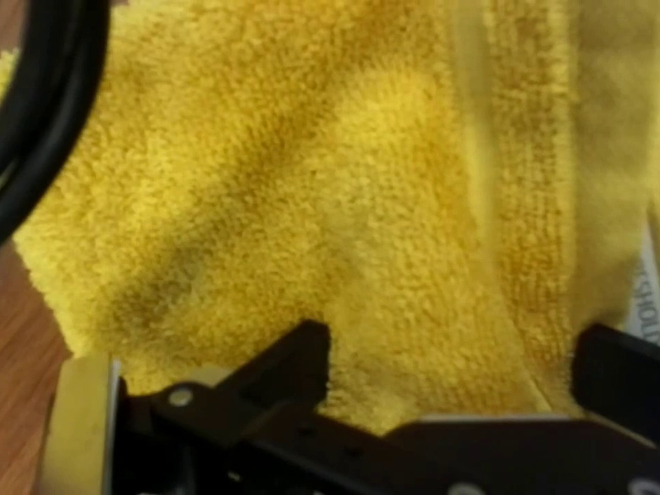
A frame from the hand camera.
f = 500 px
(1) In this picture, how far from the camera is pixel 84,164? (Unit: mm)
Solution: Looks like 140 mm.
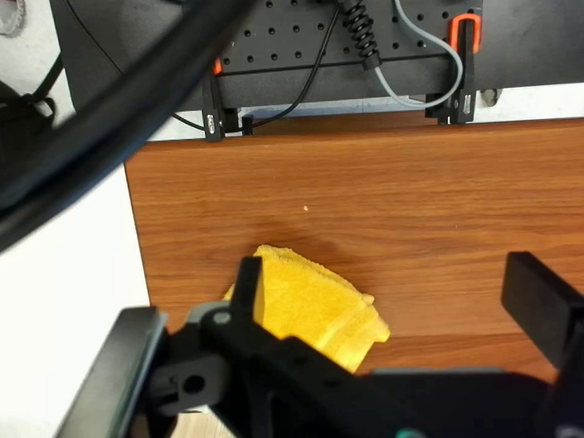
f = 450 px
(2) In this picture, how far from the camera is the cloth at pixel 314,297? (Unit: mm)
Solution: Looks like 460 mm.
